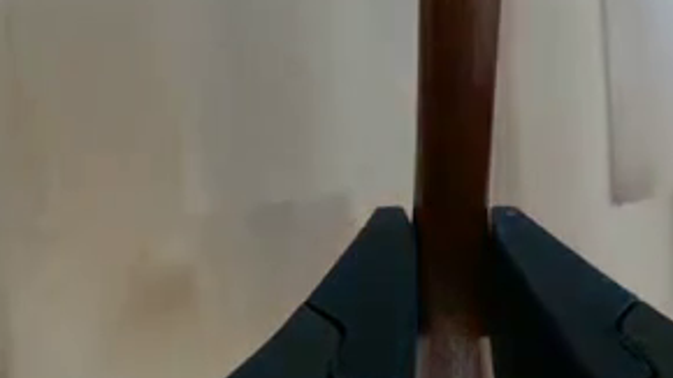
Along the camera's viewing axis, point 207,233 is 19.8 centimetres out.
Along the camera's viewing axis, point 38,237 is 18.5 centimetres out.
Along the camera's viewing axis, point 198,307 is 20.0 centimetres out.
